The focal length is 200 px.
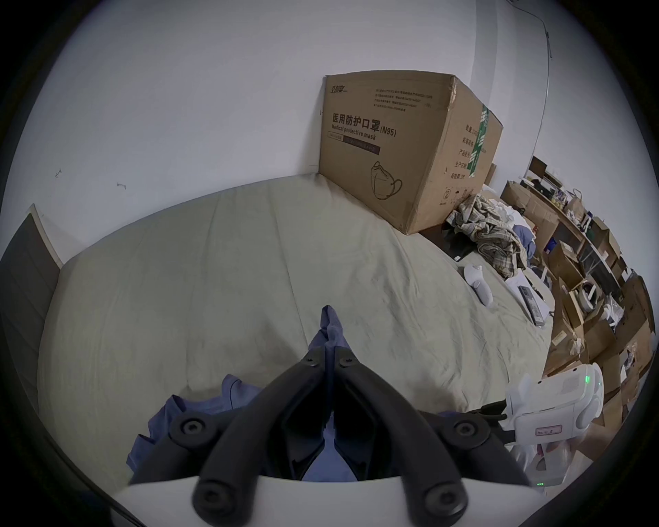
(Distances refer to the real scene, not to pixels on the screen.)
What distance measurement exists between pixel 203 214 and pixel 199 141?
0.313 metres

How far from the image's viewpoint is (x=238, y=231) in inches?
20.14

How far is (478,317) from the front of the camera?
0.373m

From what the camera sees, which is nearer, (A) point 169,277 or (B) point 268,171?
(A) point 169,277

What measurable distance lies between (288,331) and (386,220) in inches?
19.48

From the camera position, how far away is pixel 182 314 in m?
0.308

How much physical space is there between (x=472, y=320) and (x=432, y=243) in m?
0.284

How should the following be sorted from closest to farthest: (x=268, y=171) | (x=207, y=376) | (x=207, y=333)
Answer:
(x=207, y=376) < (x=207, y=333) < (x=268, y=171)

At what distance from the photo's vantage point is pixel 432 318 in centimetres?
36.7

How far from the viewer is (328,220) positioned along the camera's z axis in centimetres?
58.7

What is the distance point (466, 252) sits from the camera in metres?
0.561

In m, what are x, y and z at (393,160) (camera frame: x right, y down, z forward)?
(0.197, -0.323, 0.528)

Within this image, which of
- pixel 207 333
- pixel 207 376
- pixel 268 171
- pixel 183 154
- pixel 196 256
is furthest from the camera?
pixel 268 171

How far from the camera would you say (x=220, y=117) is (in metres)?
0.523

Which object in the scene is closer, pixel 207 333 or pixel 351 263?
pixel 207 333

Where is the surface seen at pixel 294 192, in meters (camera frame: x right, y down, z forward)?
(-0.138, -0.280, 0.716)

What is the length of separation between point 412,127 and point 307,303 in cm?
53.5

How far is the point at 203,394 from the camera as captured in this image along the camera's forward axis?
0.217 metres

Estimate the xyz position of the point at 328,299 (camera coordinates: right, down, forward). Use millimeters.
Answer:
(-3, 70, 380)

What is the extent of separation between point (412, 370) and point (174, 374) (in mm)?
411

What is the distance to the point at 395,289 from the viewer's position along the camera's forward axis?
416mm

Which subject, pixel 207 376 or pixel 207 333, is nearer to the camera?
pixel 207 376

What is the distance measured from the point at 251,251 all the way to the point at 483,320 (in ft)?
1.975
